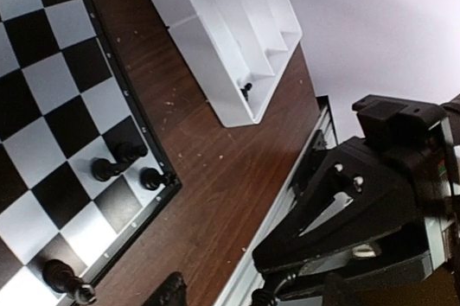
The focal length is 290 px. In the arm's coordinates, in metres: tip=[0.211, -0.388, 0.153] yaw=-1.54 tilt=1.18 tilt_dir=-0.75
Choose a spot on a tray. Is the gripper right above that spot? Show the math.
Tray: pixel (227, 42)
Where the gripper would land: (82, 248)
Error right in the picture ≈ 0.155 m
Error up in the picture ≈ 0.240 m
Picture right, in the arm's axes = (cos(yaw), sin(yaw)) = (cos(-1.54), sin(-1.54)) = (0.031, -1.000)
Picture up, in the arm's axes = (-sin(yaw), cos(yaw)) = (1.000, 0.031)
Move = error right × picture right + error up × picture up = 0.155 × (0.031, -1.000) + 0.240 × (1.000, 0.031) = (0.245, -0.148) m
New position = tip + move = (0.211, -0.388) + (0.245, -0.148) = (0.456, -0.536) m
Distance to move = √(0.245² + (-0.148)²) = 0.286 m
Lined up (within 0.02 m)? 0.286 ≥ 0.02, so no
